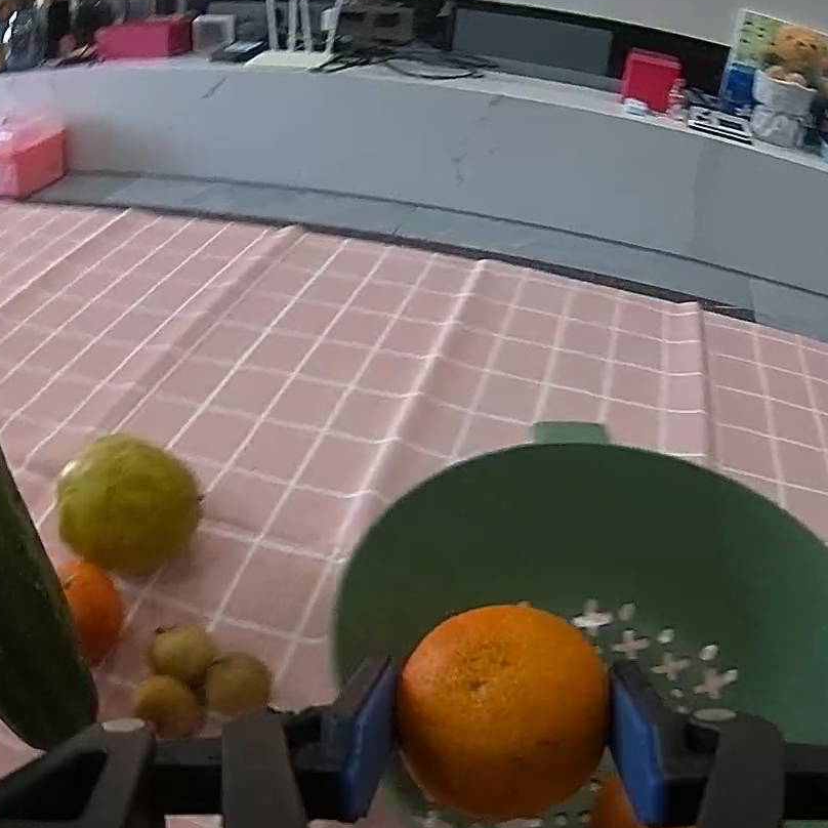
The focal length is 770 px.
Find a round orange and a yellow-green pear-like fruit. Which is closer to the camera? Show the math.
Round orange: pixel (501, 711), depth ≈ 12.4 cm
Yellow-green pear-like fruit: pixel (127, 501), depth ≈ 29.6 cm
Comparison: 12.4 < 29.6
Answer: round orange
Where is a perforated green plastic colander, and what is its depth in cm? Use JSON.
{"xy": [620, 522], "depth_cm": 32.3}
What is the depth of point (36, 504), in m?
0.350
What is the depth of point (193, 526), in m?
0.328
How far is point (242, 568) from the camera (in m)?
0.342
